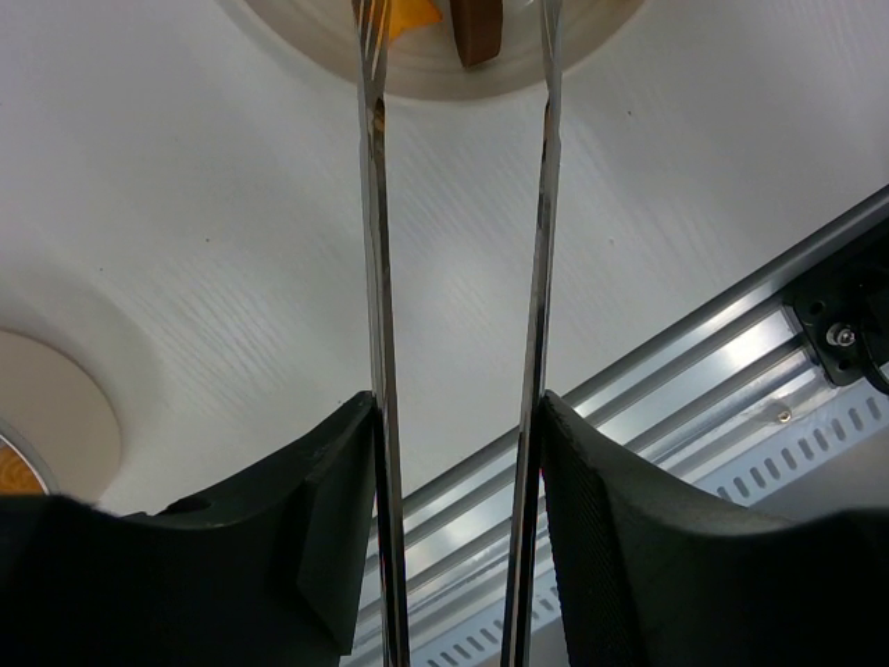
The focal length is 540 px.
whats the distance to the pale round plate @ x=316, y=27 from the gripper fingers
[1] 5.9 cm
[2] 9.8 cm
[3] 27.2 cm
[4] 16.4 cm
[4]

